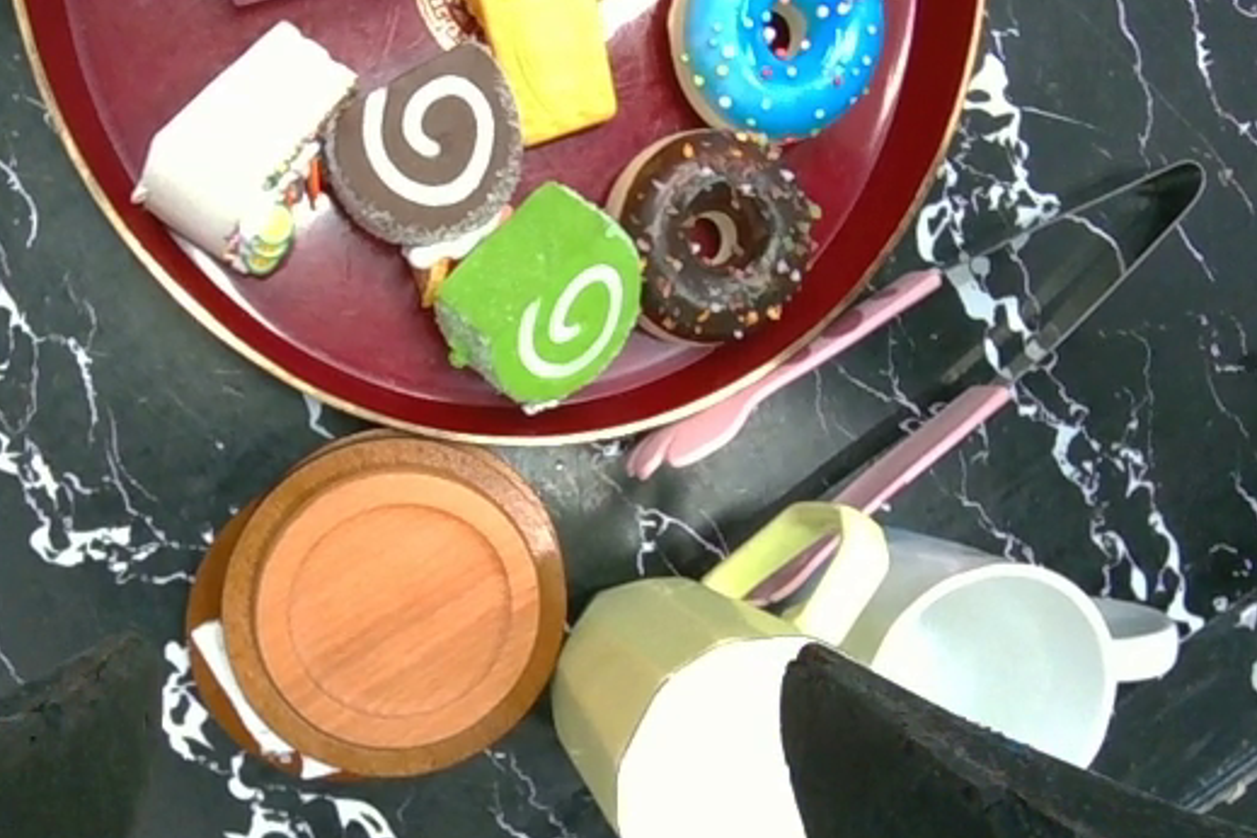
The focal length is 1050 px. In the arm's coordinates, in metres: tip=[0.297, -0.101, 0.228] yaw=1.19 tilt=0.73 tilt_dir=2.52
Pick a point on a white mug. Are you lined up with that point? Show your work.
White mug: at (982, 630)
Going straight down, the gripper lands at: (357, 492)
Offset right in the picture: about 0.199 m
Offset up in the picture: about -0.048 m
Picture right, in the arm's axes = (cos(yaw), sin(yaw)) = (cos(1.19), sin(1.19)) = (0.372, 0.928)
Picture up, in the arm's axes = (-sin(yaw), cos(yaw)) = (-0.928, 0.372)
Move = offset right * picture right + offset up * picture up = 0.199 * (0.372, 0.928) + (-0.048) * (-0.928, 0.372) = (0.119, 0.167) m
New position = tip + move = (0.297, -0.101) + (0.119, 0.167) = (0.416, 0.066) m
Distance to move = sqrt(0.119^2 + 0.167^2) = 0.205 m
Lined up (within 0.02 m)? 0.205 >= 0.02, so no
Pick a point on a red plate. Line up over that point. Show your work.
Red plate: at (134, 23)
Going straight down, the gripper lands at: (357, 492)
Offset right in the picture: about -0.061 m
Offset up in the picture: about 0.139 m
Picture right, in the arm's axes = (cos(yaw), sin(yaw)) = (cos(1.19), sin(1.19)) = (0.372, 0.928)
Picture up, in the arm's axes = (-sin(yaw), cos(yaw)) = (-0.928, 0.372)
Move = offset right * picture right + offset up * picture up = -0.061 * (0.372, 0.928) + 0.139 * (-0.928, 0.372) = (-0.152, -0.005) m
New position = tip + move = (0.297, -0.101) + (-0.152, -0.005) = (0.145, -0.106) m
Distance to move = sqrt((-0.152)^2 + (-0.005)^2) = 0.152 m
Already lined up (within 0.02 m)? 0.152 >= 0.02, so no
